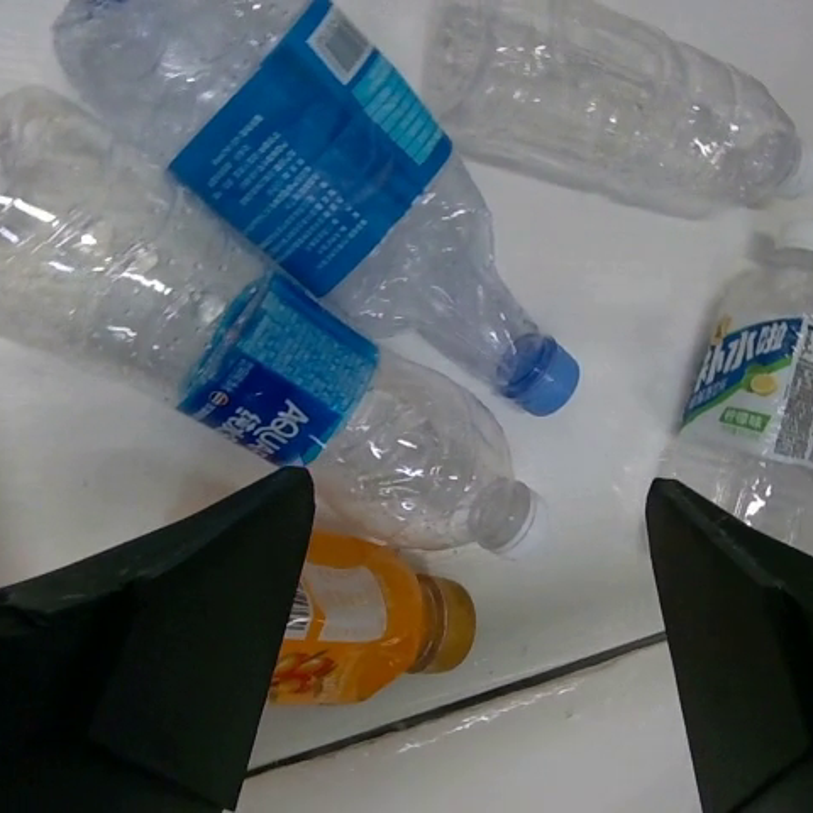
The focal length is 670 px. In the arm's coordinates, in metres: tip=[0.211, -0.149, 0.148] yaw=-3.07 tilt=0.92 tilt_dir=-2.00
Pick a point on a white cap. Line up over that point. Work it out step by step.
White cap: pixel (810, 173)
Spot straight below the gripper: (348, 438)
Gap right in the picture ≈ 0.248 m
Gap up in the picture ≈ 0.119 m
Picture right, in the arm's axes = (cos(yaw), sin(yaw)) = (cos(-3.07), sin(-3.07)) = (-0.997, -0.072)
Picture up, in the arm's axes = (-sin(yaw), cos(yaw)) = (0.072, -0.997)
Move = gap right * picture right + gap up * picture up = 0.248 * (-0.997, -0.072) + 0.119 * (0.072, -0.997) = (-0.239, -0.136) m
New position = tip + move = (0.211, -0.149) + (-0.239, -0.136) = (-0.028, -0.285) m
Distance to move = sqrt((-0.239)^2 + (-0.136)^2) = 0.275 m
Lined up before the move (within 0.02 m)? 0.275 >= 0.02, so no
